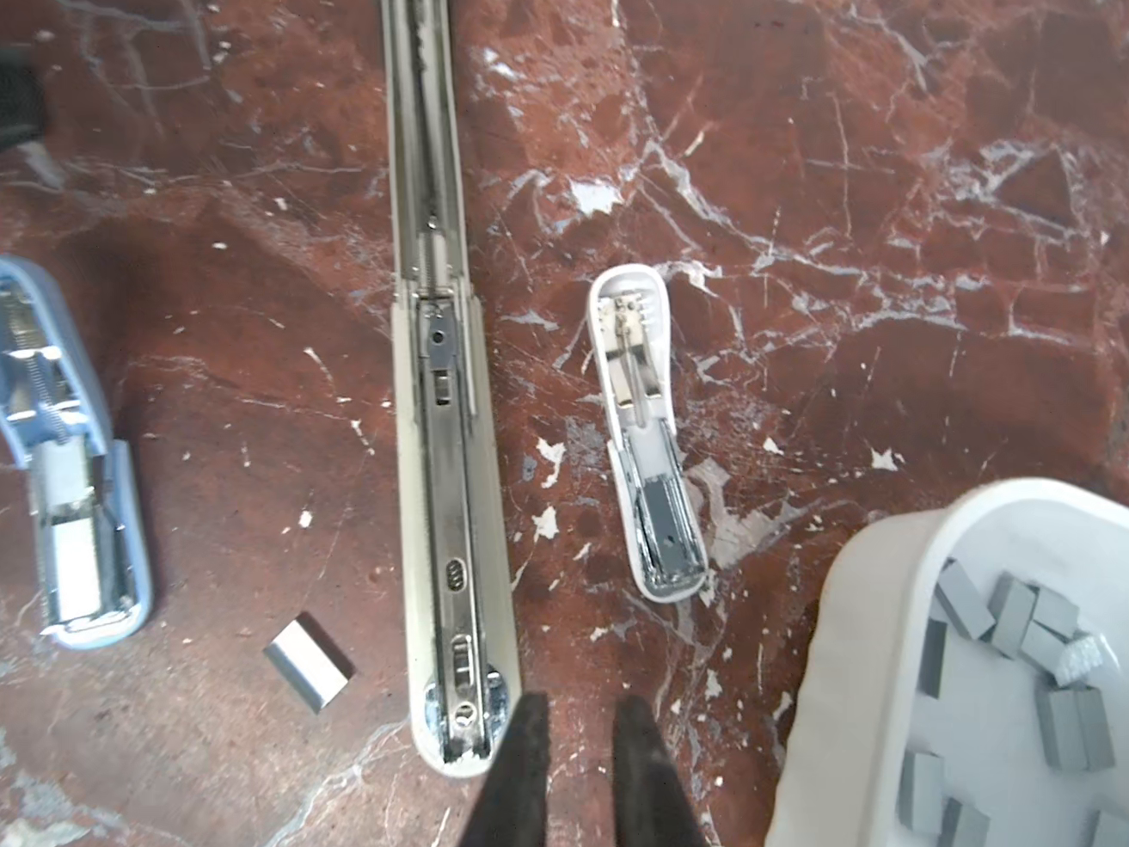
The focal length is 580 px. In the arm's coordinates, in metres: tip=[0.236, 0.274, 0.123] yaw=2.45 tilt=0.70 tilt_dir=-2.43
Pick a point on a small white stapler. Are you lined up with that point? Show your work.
Small white stapler: pixel (645, 442)
Spot straight below the gripper: (523, 617)
Offset right in the image: about 0.042 m
Offset up in the image: about 0.056 m
Image right, in the arm's axes = (cos(yaw), sin(yaw)) = (cos(2.45), sin(2.45)) = (-0.770, 0.638)
Image up, in the arm's axes = (-sin(yaw), cos(yaw)) = (-0.638, -0.770)
Move = offset right * image right + offset up * image up = 0.042 * (-0.770, 0.638) + 0.056 * (-0.638, -0.770) = (-0.068, -0.016) m
Goal = tip + move = (0.236, 0.274) + (-0.068, -0.016) = (0.168, 0.258) m
Length of the move = sqrt((-0.068)^2 + (-0.016)^2) = 0.070 m
Lined up (within 0.02 m)? 0.070 >= 0.02, so no
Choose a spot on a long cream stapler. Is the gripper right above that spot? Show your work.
Long cream stapler: pixel (443, 405)
Spot straight below the gripper: (523, 617)
Offset right in the image: about -0.029 m
Offset up in the image: about 0.064 m
Image right, in the arm's axes = (cos(yaw), sin(yaw)) = (cos(2.45), sin(2.45)) = (-0.770, 0.638)
Image up, in the arm's axes = (-sin(yaw), cos(yaw)) = (-0.638, -0.770)
Move = offset right * image right + offset up * image up = -0.029 * (-0.770, 0.638) + 0.064 * (-0.638, -0.770) = (-0.019, -0.068) m
Goal = tip + move = (0.236, 0.274) + (-0.019, -0.068) = (0.217, 0.206) m
Length of the move = sqrt((-0.019)^2 + (-0.068)^2) = 0.071 m
Lined up (within 0.02 m)? 0.071 >= 0.02, so no
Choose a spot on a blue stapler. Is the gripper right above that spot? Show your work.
Blue stapler: pixel (47, 451)
Spot straight below the gripper: (523, 617)
Offset right in the image: about -0.146 m
Offset up in the image: about 0.051 m
Image right, in the arm's axes = (cos(yaw), sin(yaw)) = (cos(2.45), sin(2.45)) = (-0.770, 0.638)
Image up, in the arm's axes = (-sin(yaw), cos(yaw)) = (-0.638, -0.770)
Move = offset right * image right + offset up * image up = -0.146 * (-0.770, 0.638) + 0.051 * (-0.638, -0.770) = (0.080, -0.132) m
Goal = tip + move = (0.236, 0.274) + (0.080, -0.132) = (0.316, 0.142) m
Length of the move = sqrt(0.080^2 + (-0.132)^2) = 0.154 m
Lined up (within 0.02 m)? 0.154 >= 0.02, so no
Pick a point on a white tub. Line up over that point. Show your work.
White tub: pixel (868, 584)
Spot straight below the gripper: (523, 617)
Offset right in the image: about 0.108 m
Offset up in the image: about 0.011 m
Image right, in the arm's axes = (cos(yaw), sin(yaw)) = (cos(2.45), sin(2.45)) = (-0.770, 0.638)
Image up, in the arm's axes = (-sin(yaw), cos(yaw)) = (-0.638, -0.770)
Move = offset right * image right + offset up * image up = 0.108 * (-0.770, 0.638) + 0.011 * (-0.638, -0.770) = (-0.090, 0.060) m
Goal = tip + move = (0.236, 0.274) + (-0.090, 0.060) = (0.146, 0.334) m
Length of the move = sqrt((-0.090)^2 + 0.060^2) = 0.108 m
Already lined up (within 0.02 m)? 0.108 >= 0.02, so no
